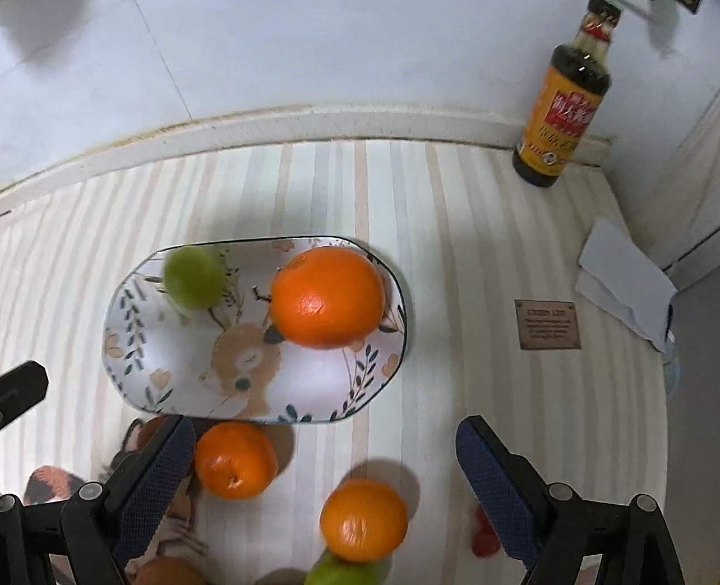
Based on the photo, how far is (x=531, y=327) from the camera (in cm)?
29.7

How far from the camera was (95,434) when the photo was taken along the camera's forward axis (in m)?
0.248

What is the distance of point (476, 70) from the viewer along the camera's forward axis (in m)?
0.297

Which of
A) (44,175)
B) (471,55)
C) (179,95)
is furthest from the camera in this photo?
(44,175)

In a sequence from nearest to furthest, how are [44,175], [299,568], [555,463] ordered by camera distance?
[299,568], [555,463], [44,175]

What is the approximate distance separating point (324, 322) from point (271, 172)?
0.719 ft

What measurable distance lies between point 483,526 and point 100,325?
0.417m

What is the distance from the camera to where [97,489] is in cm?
5.6

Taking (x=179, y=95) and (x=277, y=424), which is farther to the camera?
(x=179, y=95)

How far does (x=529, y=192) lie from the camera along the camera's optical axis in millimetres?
359

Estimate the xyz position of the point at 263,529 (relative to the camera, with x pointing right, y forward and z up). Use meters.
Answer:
(-0.074, 0.226, -0.192)

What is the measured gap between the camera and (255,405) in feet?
0.824

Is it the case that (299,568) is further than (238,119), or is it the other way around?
(238,119)

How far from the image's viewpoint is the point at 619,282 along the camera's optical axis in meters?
0.298

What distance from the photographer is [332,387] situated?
0.264 meters

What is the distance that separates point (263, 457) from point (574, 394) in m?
0.278

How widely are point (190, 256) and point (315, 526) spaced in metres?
0.243

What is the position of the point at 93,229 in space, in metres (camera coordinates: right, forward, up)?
(-0.334, 0.341, 0.089)

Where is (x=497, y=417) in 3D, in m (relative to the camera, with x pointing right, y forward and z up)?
(0.120, 0.266, -0.103)

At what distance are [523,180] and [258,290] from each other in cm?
32.2

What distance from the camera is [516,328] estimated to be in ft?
0.972

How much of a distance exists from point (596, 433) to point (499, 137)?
1.128 feet

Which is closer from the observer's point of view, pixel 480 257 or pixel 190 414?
pixel 190 414
